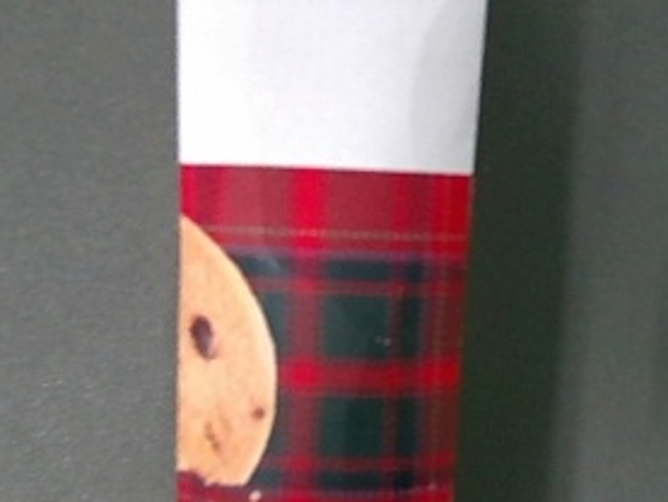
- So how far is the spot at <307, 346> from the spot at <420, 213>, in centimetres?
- 2.1 centimetres
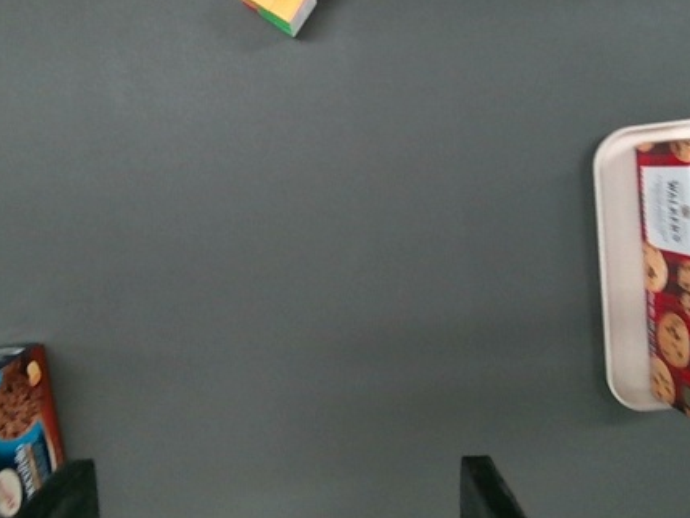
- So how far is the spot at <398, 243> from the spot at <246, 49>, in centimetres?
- 22.6 centimetres
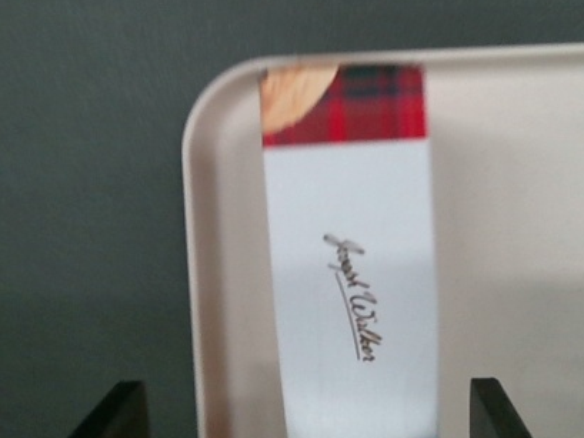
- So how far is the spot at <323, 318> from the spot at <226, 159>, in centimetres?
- 10.7 centimetres
